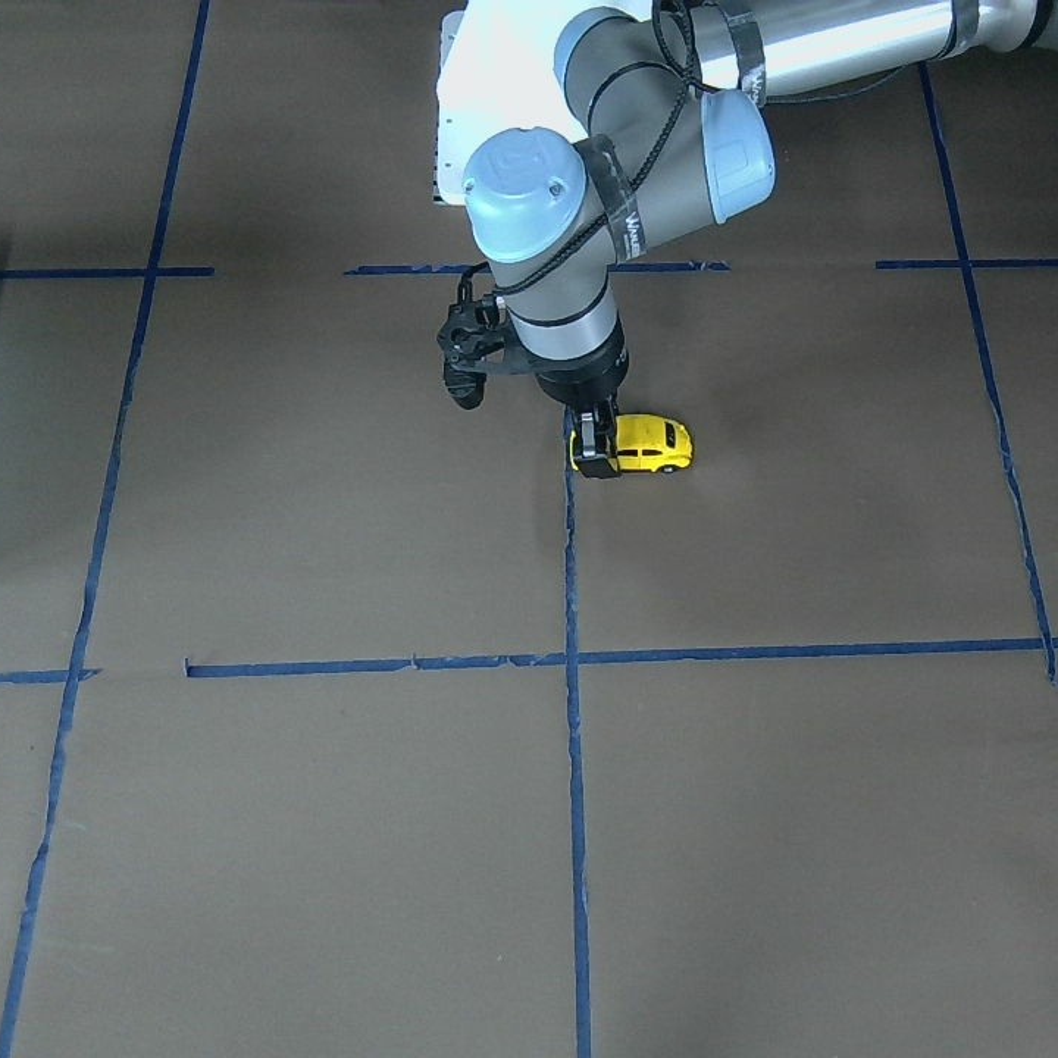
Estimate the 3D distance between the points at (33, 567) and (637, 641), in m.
0.508
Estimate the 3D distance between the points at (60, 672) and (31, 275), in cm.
40.6
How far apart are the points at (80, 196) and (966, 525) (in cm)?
91.3
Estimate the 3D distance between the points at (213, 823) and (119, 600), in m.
0.209
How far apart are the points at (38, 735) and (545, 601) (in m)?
0.406
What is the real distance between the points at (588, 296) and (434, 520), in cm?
28.6
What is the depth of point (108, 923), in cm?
73.9
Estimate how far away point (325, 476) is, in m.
0.889
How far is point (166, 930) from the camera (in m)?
0.738
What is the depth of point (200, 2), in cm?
112.0
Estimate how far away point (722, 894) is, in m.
0.760
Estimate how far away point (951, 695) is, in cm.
83.9
